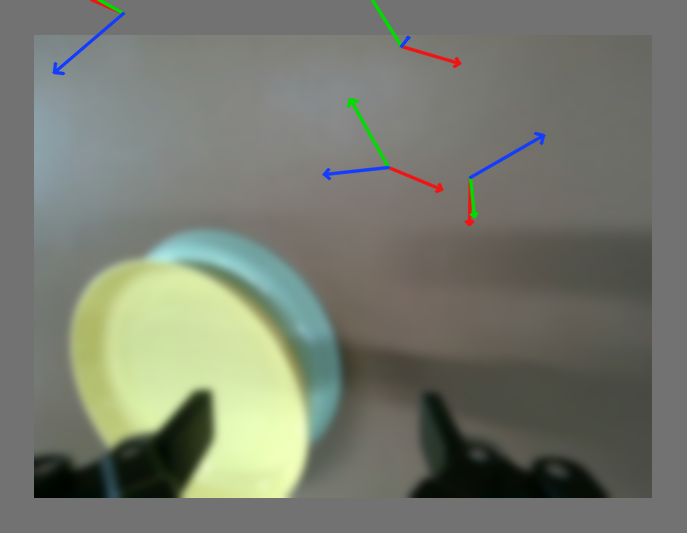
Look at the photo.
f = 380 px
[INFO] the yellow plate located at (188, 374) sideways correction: left by 9.8 cm
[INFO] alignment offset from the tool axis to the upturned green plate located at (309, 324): left by 1.0 cm / up by 1.8 cm
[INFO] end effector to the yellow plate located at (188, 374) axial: 9.5 cm
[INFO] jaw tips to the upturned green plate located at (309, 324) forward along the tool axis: 6.6 cm
